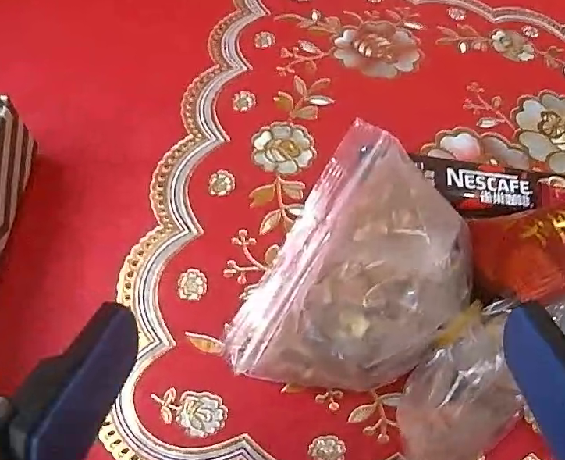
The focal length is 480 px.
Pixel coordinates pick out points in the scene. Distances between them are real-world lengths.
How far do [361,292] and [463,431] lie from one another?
0.055 metres

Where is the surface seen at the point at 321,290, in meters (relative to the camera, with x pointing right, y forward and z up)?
(0.012, 0.146, -0.019)

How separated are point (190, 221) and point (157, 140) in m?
0.044

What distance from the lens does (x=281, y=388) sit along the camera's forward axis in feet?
0.523

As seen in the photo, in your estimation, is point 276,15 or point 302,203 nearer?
point 302,203

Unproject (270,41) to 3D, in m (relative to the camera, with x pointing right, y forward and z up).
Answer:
(-0.007, 0.234, 0.097)

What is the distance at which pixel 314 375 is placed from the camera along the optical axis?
0.484 ft

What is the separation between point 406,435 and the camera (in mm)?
138

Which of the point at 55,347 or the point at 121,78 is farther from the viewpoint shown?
the point at 121,78

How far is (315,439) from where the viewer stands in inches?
5.95

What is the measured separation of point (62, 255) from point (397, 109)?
16.2 cm

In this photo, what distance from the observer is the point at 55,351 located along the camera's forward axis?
162mm

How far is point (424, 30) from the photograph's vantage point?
0.241m

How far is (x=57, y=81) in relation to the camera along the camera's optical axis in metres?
0.222

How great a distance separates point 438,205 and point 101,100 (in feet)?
0.538

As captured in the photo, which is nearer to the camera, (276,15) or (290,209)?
(290,209)

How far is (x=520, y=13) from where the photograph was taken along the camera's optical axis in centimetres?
25.4

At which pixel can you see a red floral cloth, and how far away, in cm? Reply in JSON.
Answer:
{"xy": [138, 40], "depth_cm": 23.5}
